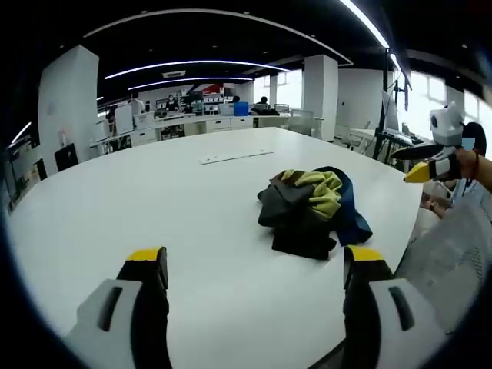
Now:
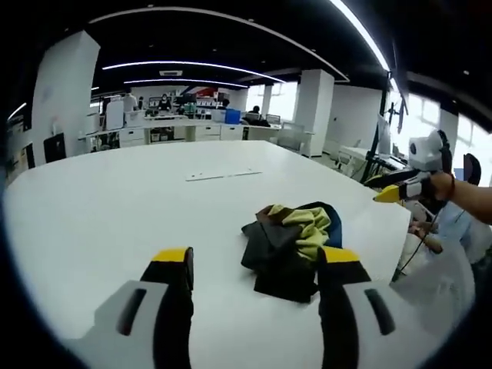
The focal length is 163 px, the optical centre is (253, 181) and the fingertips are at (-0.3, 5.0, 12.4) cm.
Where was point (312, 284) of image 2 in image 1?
[328, 239]
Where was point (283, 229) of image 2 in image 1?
[296, 190]
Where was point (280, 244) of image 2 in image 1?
[294, 199]
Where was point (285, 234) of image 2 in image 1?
[298, 193]
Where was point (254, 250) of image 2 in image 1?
[270, 207]
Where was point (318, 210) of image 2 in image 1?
[329, 173]
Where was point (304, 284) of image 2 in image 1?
[321, 240]
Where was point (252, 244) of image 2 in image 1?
[268, 203]
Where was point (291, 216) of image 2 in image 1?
[303, 177]
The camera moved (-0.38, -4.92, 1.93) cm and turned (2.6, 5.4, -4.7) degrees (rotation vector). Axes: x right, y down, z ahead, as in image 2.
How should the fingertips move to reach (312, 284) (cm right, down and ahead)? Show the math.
In image 1: (328, 239)
Lens distortion: too large to triangulate
Depth by eye ≈ 20.0 cm
Right of the camera ≈ 9.0 cm
Down from the camera ≈ 15.9 cm
Offset = (right, down, depth) - fingertips = (9.0, 15.9, 20.0) - (-0.3, 5.0, 12.4) = (9.3, 10.9, 7.6) cm
Between the fingers? no
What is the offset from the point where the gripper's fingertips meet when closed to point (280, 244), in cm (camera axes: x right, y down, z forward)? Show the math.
In image 1: (294, 199)
Lens distortion: too large to triangulate
Depth by eye ≈ 22.6 cm
Right of the camera ≈ 3.9 cm
Down from the camera ≈ 9.4 cm
Offset = (right, down, depth) - fingertips = (3.9, 9.4, 22.6) - (-0.3, 5.0, 12.4) = (4.2, 4.4, 10.2) cm
Between the fingers? no
